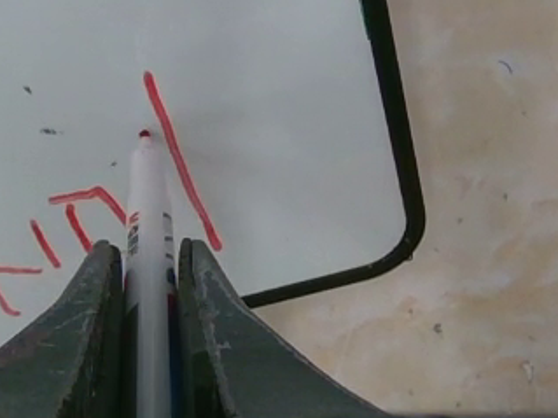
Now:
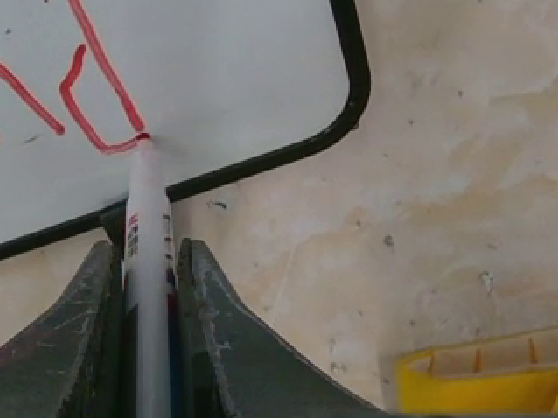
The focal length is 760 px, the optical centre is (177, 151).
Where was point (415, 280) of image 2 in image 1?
[462, 369]
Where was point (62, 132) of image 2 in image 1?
hidden
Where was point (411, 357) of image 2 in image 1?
out of view
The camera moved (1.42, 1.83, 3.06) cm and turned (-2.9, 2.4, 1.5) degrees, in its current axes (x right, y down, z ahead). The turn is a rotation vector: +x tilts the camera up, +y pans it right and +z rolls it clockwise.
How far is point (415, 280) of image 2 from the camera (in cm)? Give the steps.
Match in image 1: (462, 369)
Lens distortion: small
Corrected for the turn = (462, 369) rotated by (2.9, -2.4, -1.5) degrees = (428, 318)
Shift in y = 318 − 280 = 38 px
Pixels from centre = 318 − 151 = 167 px
Depth = (focal length × move down − pixels from centre × move ahead) / shift = (760 × 1.83 − 167 × 3.06) / 38 = (1390.8 − 511.02) / 38 = 879.78 / 38 = 23.2 cm
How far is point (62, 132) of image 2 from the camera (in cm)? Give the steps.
Match in image 1: hidden, so can't triangulate
Depth ≈ 19.6 cm
